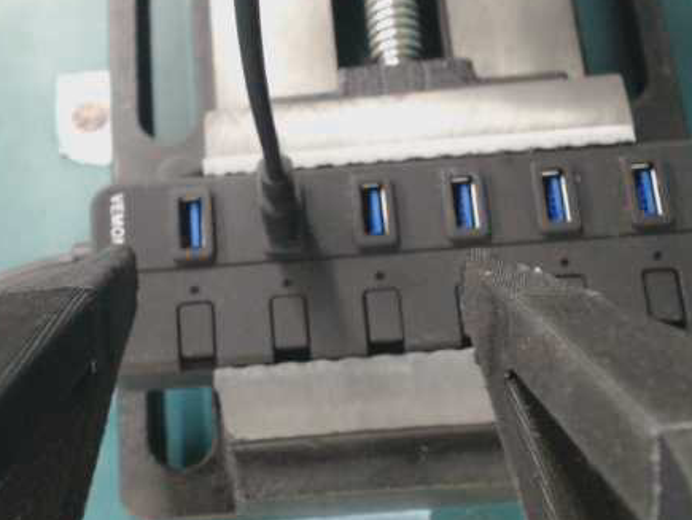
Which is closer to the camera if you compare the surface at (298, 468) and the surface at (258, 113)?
I'd say the surface at (258, 113).
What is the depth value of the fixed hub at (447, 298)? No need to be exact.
I'd estimate 23 cm.
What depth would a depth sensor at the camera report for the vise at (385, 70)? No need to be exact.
Its depth is about 26 cm.
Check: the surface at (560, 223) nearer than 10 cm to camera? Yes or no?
No.
